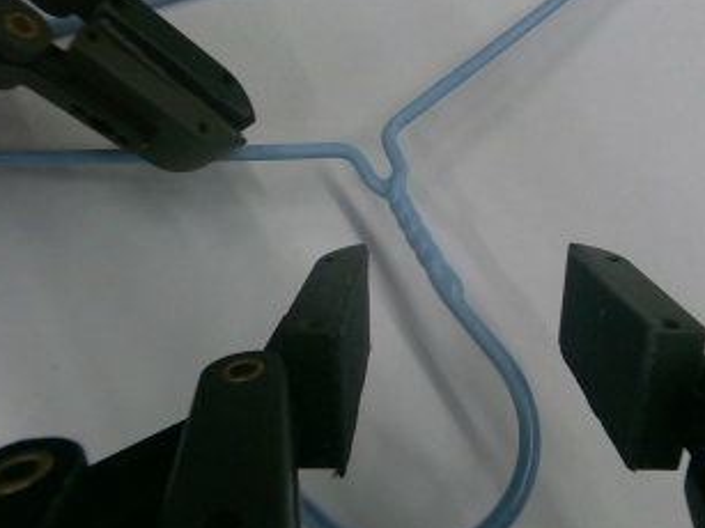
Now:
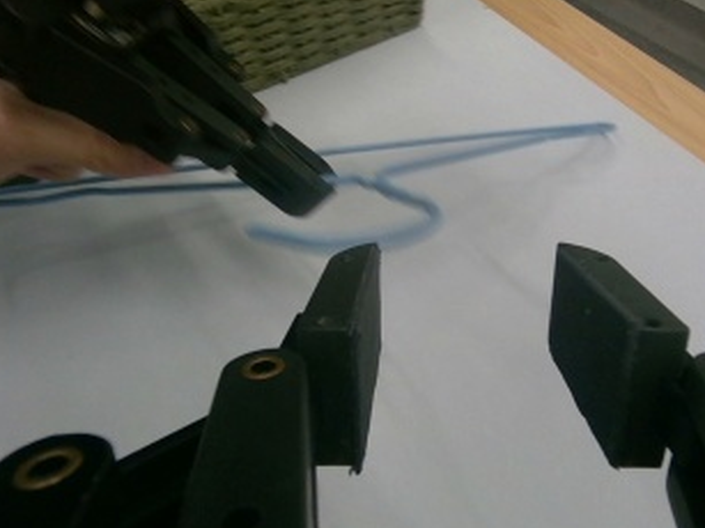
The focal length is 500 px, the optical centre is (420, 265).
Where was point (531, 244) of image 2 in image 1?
[650, 167]
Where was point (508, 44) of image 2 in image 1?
out of view
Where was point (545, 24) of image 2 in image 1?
out of view
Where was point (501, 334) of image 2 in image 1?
hidden
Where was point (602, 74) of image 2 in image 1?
out of view
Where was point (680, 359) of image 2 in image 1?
on the gripper
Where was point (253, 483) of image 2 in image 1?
on the gripper
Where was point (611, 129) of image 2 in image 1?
out of view
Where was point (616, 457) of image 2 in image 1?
on the gripper
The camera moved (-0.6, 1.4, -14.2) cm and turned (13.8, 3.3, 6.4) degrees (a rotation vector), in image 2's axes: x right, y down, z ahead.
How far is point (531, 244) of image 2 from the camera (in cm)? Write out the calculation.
Same point in image 1: (650, 167)
Lens distortion: small
With the camera's turn undone = (650, 167) rotated by (-13.8, -3.3, -6.4) degrees = (606, 267)
Disparity in x = 606 - 531 = 75 px
Pixels from centre = 606 - 420 = 186 px
Depth = (focal length * move right - pixels from centre * move ahead) / disparity = (500 * (-0.6) - 186 * (-14.2)) / 75 = (-300 - (-2641.2)) / 75 = 2341.2 / 75 = 31.2 cm
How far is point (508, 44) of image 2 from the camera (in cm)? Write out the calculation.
Same point in image 1: out of view, so can't triangulate
Estimated depth ≈ 41.5 cm
